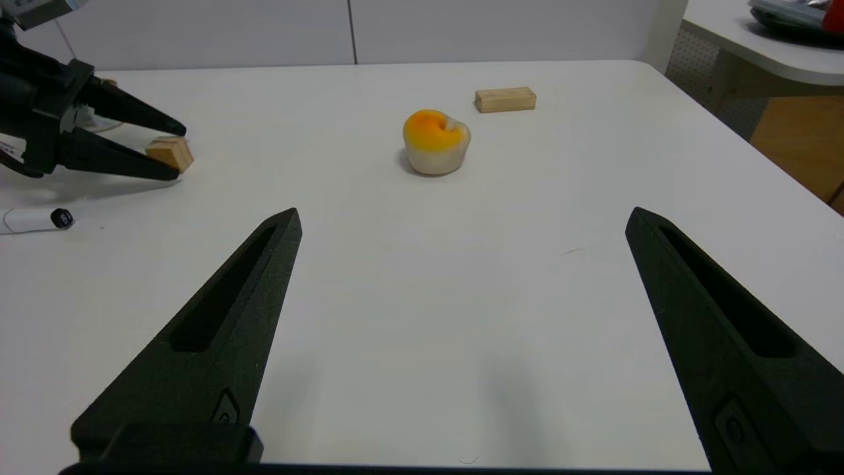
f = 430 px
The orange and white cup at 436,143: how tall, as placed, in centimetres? 4.7 cm
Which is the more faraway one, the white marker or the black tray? the black tray
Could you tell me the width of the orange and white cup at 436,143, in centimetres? 5.2 cm
